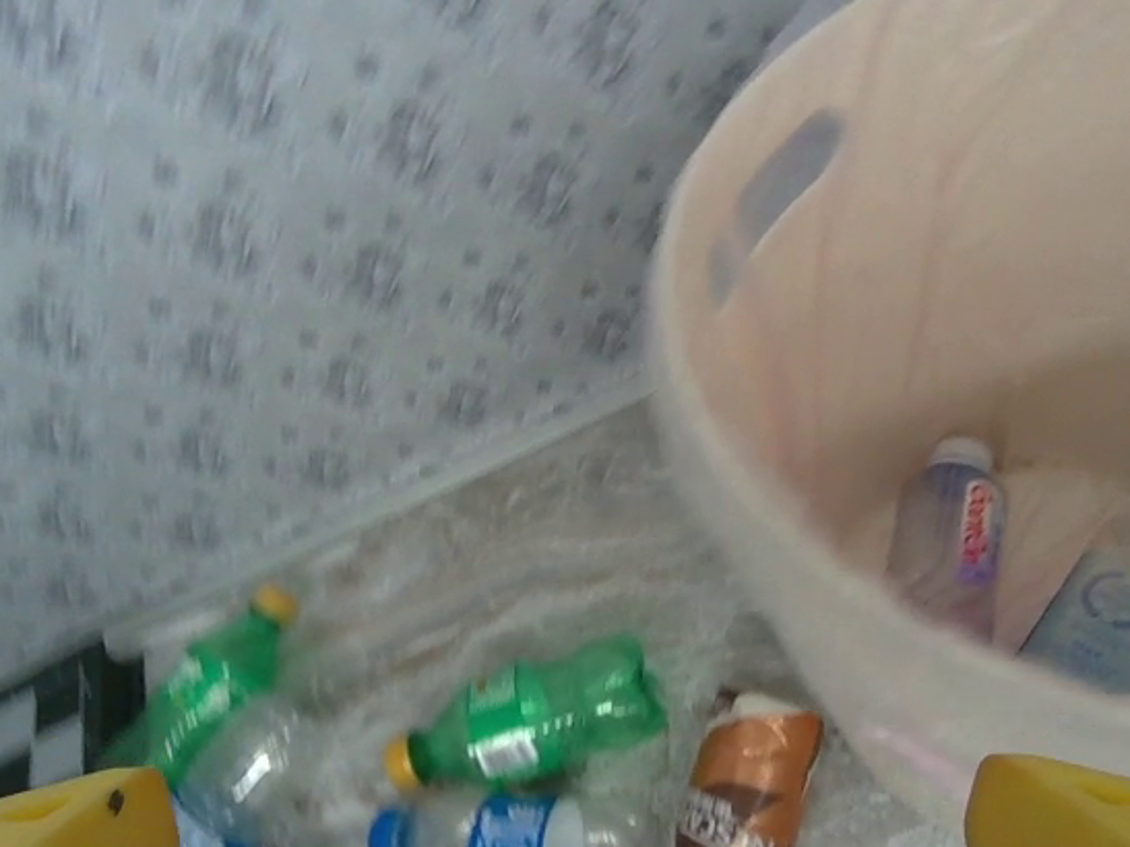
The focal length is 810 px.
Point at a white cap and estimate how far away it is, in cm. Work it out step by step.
Location: (969, 453)
Endpoints: (936, 448), (993, 456)
Size in the image = sqrt((993 - 936)^2 + (456 - 448)^2) = 58 px
Real size: about 3.0 cm
Depth = focal length * real size / size in the image = 810 * 3.0 / 58 = 41.9 cm
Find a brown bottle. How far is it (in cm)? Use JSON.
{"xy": [740, 810], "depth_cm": 37.3}
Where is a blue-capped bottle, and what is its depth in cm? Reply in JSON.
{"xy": [1126, 618], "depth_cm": 36.2}
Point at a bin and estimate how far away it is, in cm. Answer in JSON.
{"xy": [943, 226], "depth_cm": 33.7}
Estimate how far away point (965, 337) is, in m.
0.39
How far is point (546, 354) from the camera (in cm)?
57.9
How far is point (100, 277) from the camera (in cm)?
43.9
